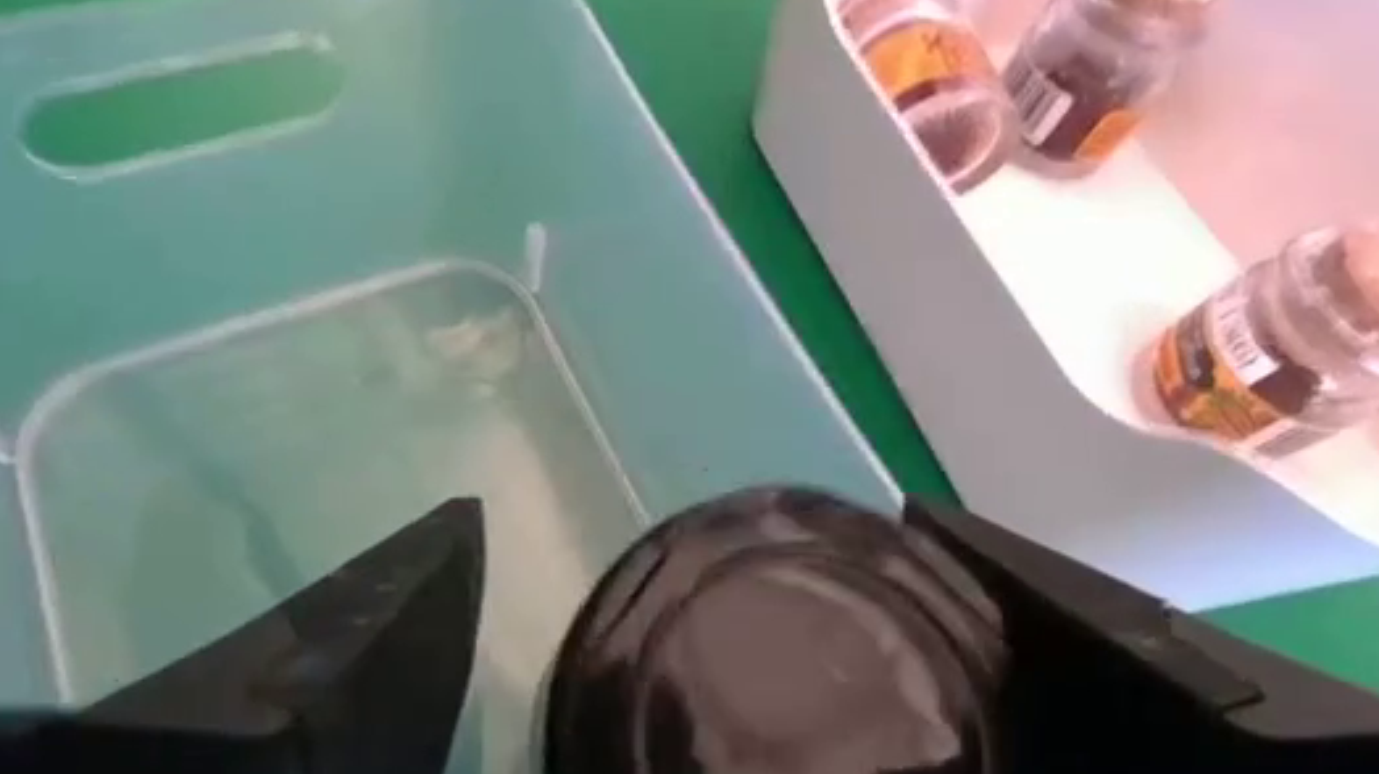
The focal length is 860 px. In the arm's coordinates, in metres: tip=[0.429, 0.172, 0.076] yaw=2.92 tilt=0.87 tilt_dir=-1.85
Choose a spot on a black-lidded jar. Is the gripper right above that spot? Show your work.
Black-lidded jar: pixel (777, 688)
Spot straight below the gripper: (646, 664)
Gap right in the image ~ 0.001 m
Gap up in the image ~ -0.024 m
Image right, in the arm's axes = (cos(yaw), sin(yaw)) = (cos(2.92), sin(2.92)) = (-0.976, 0.220)
Image up, in the arm's axes = (-sin(yaw), cos(yaw)) = (-0.220, -0.976)
Move = gap right * image right + gap up * image up = 0.001 * (-0.976, 0.220) + (-0.024) * (-0.220, -0.976) = (0.004, 0.024) m
Target = tip + move = (0.429, 0.172) + (0.004, 0.024) = (0.433, 0.196) m
Length of the move = sqrt(0.004**2 + 0.024**2) = 0.024 m
Lined up (within 0.02 m)? 0.024 >= 0.02, so no
